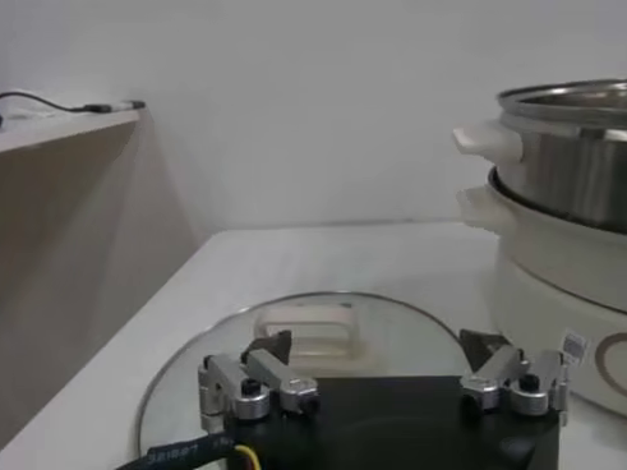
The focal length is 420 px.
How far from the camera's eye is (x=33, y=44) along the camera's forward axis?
67.6cm

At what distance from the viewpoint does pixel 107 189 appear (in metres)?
0.746

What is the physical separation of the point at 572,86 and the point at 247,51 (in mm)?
443

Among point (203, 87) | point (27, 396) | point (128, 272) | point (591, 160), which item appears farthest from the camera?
point (27, 396)

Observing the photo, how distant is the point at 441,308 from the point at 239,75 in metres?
0.452

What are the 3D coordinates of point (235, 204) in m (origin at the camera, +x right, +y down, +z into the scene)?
(-0.130, -0.050, 0.727)

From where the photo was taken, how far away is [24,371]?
92.9 centimetres

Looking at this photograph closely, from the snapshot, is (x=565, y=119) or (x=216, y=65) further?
(x=216, y=65)

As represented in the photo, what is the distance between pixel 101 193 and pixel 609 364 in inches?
29.87

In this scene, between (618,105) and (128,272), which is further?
(128,272)

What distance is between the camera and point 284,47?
24.45 inches

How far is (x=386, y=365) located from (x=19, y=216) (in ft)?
2.385

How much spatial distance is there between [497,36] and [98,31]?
0.582 m

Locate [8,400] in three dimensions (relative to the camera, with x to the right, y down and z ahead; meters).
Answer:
(-0.659, 0.359, 0.970)

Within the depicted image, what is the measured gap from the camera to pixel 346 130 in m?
0.653

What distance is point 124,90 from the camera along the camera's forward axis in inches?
26.80

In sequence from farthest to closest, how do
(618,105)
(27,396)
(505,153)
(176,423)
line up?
(27,396), (618,105), (176,423), (505,153)

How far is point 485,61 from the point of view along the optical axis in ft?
1.917

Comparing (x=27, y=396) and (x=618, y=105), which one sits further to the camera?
(x=27, y=396)

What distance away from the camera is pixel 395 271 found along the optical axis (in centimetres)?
54.0

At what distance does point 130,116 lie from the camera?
66.4cm

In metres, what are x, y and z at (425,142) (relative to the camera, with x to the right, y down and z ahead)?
(0.176, -0.144, 0.641)

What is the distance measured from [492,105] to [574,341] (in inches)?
16.70
